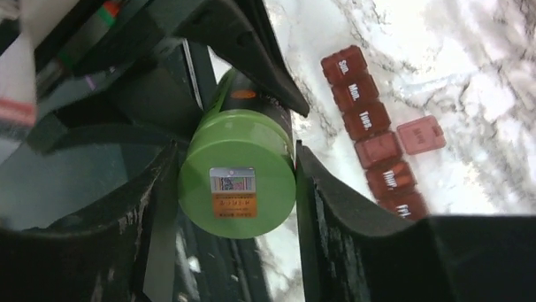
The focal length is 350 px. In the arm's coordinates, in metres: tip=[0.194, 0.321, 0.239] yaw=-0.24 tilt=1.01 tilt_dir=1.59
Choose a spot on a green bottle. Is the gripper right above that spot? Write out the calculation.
Green bottle: pixel (236, 180)
Where the gripper would land: (241, 153)
Error right in the picture ≈ 0.004 m
Error up in the picture ≈ -0.010 m
Picture right, in the arm's axes = (cos(yaw), sin(yaw)) = (cos(-0.24), sin(-0.24)) = (0.971, -0.238)
Picture up, in the arm's axes = (-sin(yaw), cos(yaw)) = (0.238, 0.971)
Move = error right × picture right + error up × picture up = 0.004 × (0.971, -0.238) + (-0.010) × (0.238, 0.971) = (0.002, -0.011) m
Target = tip + move = (0.194, 0.321) + (0.002, -0.011) = (0.196, 0.310) m
Distance to move = √(0.002² + (-0.011)²) = 0.011 m
Lined up (within 0.02 m)? 0.011 < 0.02, so yes
